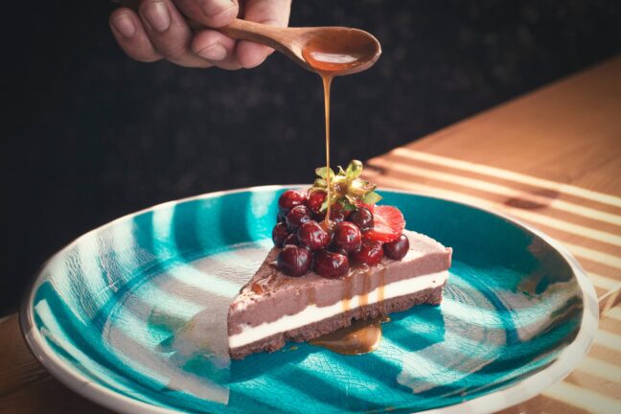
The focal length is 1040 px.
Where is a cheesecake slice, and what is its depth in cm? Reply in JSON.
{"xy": [332, 297], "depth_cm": 47.5}
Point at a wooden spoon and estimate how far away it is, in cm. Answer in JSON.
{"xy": [313, 46], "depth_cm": 46.8}
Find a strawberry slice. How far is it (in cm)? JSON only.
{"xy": [386, 224], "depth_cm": 47.8}
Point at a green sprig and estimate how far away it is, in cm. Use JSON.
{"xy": [345, 187], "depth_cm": 47.9}
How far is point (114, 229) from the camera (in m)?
0.490
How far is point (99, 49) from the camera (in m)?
0.629
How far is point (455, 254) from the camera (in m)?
0.506
